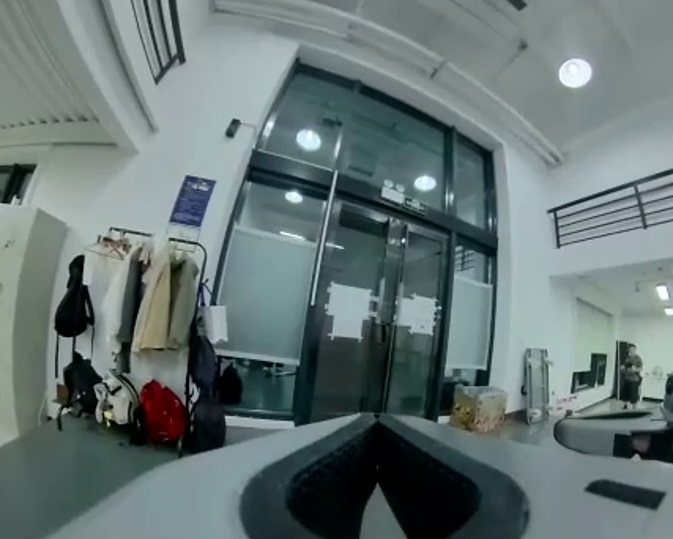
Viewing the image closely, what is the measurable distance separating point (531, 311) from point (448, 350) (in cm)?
167.4

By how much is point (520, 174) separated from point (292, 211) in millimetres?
4105

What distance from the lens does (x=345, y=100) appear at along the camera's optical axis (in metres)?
3.170

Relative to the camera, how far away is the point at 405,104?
341.8 cm

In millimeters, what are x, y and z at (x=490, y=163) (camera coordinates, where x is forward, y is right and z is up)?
(3746, 2800, 2082)

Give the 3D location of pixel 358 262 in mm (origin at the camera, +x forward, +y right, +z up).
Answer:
(2700, 247, 84)

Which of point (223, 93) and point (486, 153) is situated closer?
point (223, 93)

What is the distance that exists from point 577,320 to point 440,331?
4064mm

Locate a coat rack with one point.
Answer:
[150, 301]

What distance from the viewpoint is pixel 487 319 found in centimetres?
311.1

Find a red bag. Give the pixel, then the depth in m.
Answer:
[163, 412], 1.310 m

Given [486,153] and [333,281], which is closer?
[333,281]

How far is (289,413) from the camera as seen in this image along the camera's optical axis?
219.9cm

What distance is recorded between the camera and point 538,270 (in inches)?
125.15

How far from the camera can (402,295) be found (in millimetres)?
2761

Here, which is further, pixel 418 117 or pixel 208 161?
pixel 418 117

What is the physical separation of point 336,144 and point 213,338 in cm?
263.3

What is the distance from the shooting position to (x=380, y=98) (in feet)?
11.031

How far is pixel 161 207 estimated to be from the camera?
195.3cm
